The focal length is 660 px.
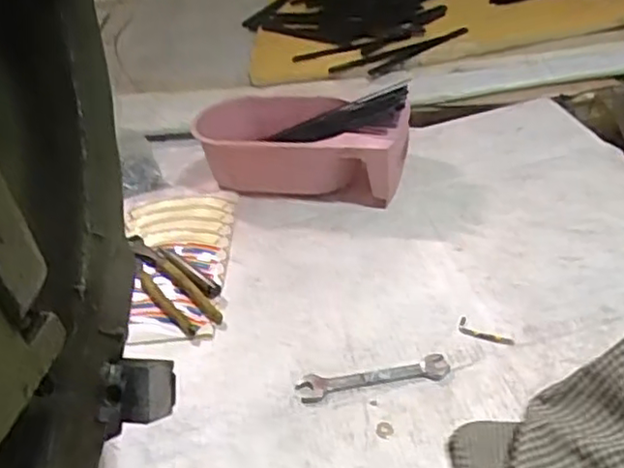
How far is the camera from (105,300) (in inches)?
8.62

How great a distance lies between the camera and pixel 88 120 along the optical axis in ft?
0.682

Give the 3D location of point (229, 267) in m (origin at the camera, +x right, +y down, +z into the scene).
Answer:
(-0.096, 0.039, 0.781)

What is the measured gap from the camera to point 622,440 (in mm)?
319

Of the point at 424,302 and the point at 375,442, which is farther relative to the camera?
the point at 424,302

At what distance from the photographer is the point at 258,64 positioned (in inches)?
42.88

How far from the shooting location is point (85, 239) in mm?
211

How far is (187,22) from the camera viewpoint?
1151mm

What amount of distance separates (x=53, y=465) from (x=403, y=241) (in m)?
0.603

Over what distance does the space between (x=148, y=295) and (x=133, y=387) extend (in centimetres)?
55.6

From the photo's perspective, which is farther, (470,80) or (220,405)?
(470,80)

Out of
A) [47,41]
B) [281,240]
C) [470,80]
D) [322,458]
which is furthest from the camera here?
[470,80]

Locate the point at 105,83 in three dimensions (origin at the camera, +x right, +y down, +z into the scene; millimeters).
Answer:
(-65, -48, 212)

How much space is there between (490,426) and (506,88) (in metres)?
0.774

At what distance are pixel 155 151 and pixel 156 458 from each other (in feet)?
1.747

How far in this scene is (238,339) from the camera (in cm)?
69.8

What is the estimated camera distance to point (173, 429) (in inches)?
24.53

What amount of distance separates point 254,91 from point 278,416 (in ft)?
2.029

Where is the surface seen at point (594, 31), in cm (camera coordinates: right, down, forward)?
(48.1, -34.5, 111.9)

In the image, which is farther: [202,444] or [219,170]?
[219,170]

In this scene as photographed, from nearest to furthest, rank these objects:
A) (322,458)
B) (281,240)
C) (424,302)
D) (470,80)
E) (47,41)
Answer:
(47,41), (322,458), (424,302), (281,240), (470,80)

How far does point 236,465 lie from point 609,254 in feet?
1.508

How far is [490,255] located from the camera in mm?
755
